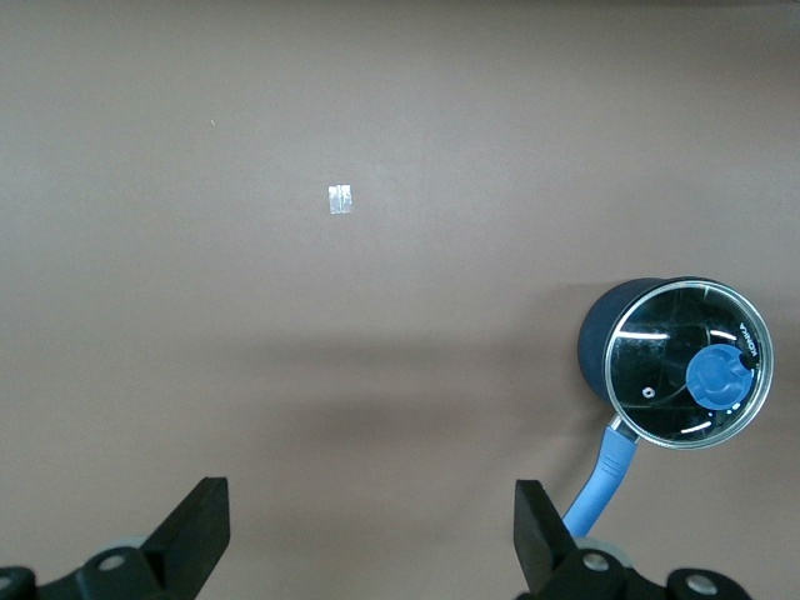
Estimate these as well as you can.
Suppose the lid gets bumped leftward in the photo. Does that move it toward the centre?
yes
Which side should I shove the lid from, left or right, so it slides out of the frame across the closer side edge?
left
